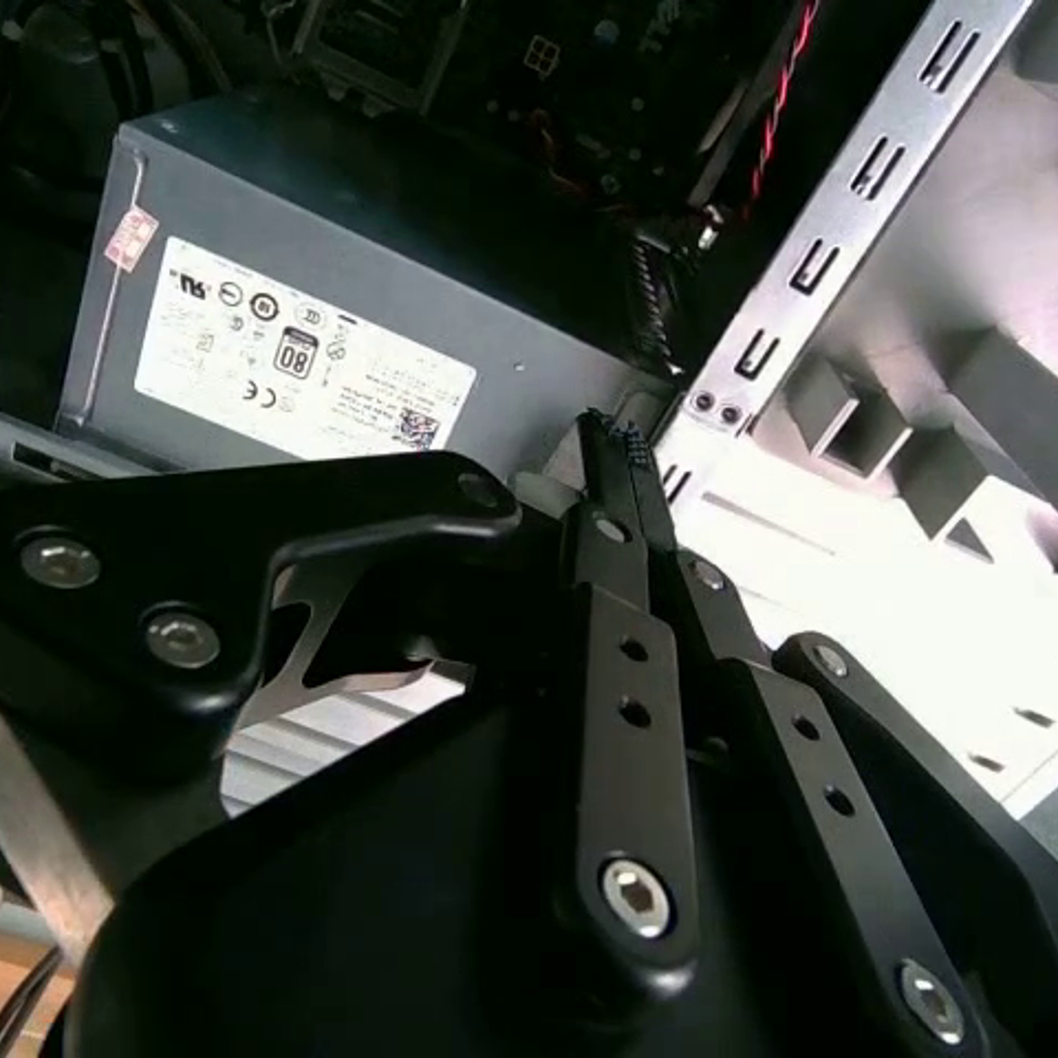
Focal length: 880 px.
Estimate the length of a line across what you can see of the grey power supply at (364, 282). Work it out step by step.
Actual size ≈ 14.5 cm
Edge pixels: (89, 277), (622, 287)
Size in pixels = sqrt((622 - 89)^2 + (287 - 277)^2) = 533 px
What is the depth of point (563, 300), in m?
0.23
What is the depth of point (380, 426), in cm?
22.3
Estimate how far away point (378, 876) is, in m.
0.07
